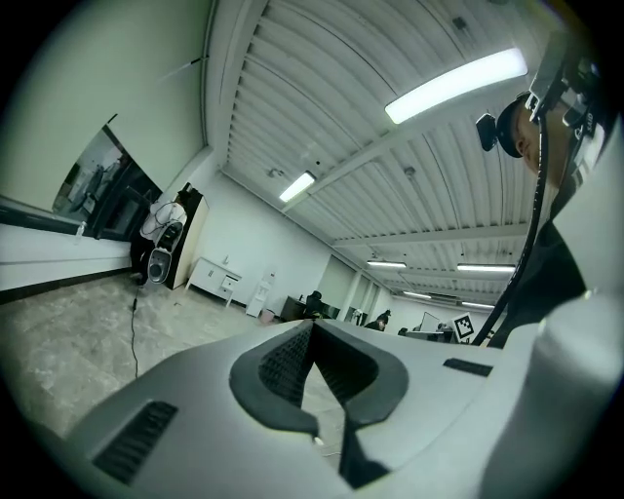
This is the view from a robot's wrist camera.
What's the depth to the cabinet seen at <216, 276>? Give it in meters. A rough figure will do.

I'd say 2.88 m.

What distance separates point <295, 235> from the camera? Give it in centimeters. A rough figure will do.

About 447 cm.

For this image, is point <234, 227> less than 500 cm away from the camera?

Yes

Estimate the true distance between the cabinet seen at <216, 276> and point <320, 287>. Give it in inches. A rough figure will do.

Approximately 128 in.

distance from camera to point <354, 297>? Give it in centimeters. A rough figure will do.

Around 573 cm.

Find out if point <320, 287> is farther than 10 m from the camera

No

